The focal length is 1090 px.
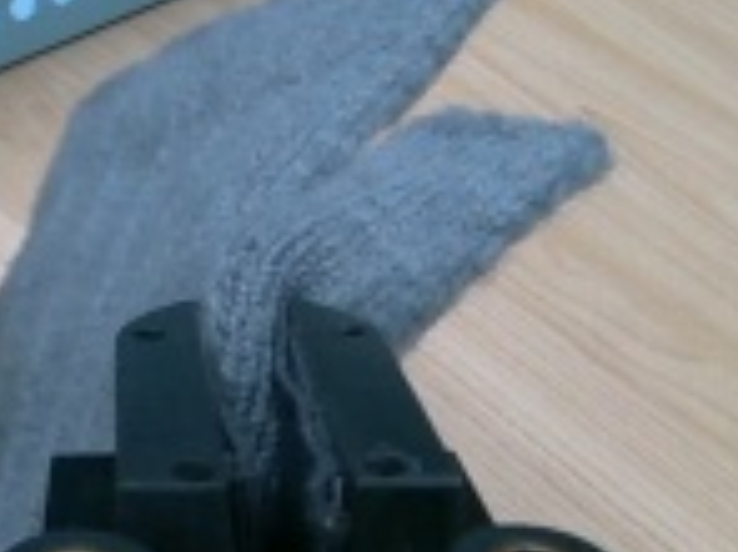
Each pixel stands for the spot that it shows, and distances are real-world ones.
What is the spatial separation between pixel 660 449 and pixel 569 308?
0.148 ft

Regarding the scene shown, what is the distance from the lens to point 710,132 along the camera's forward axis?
0.37 metres

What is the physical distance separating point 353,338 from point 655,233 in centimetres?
25.0

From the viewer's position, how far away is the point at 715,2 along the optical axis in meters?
0.43

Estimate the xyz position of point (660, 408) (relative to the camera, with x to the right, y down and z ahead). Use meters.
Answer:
(0.070, 0.034, 0.289)

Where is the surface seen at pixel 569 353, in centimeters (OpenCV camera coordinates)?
(5.0, 2.0, 29.6)

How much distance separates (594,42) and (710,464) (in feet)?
0.55

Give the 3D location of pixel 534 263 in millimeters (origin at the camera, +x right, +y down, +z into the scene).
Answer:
(43, -3, 315)

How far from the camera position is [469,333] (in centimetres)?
29.2

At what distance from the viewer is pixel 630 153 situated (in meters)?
0.36

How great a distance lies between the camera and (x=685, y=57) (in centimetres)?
39.9

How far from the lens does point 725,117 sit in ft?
1.24

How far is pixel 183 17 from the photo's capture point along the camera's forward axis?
1.184 feet

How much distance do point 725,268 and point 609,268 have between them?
1.34 inches

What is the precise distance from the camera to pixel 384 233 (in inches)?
5.47

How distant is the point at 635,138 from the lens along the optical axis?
36.3 centimetres
